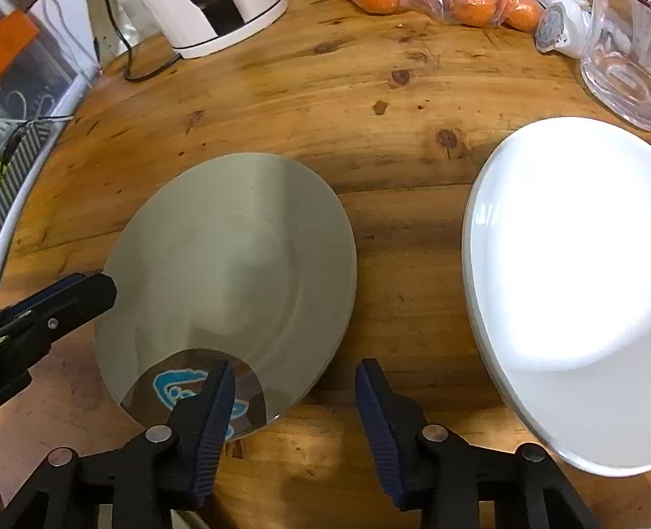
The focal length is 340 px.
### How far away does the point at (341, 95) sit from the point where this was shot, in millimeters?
Close to 205 mm.

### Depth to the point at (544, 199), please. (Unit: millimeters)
I'd estimate 90 mm.

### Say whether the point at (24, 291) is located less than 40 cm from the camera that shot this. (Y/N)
Y

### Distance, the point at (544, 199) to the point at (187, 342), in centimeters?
Around 15.9 cm.

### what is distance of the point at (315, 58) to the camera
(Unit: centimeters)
23.2 cm from the camera.

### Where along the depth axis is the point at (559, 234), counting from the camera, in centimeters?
Around 9.3 cm.

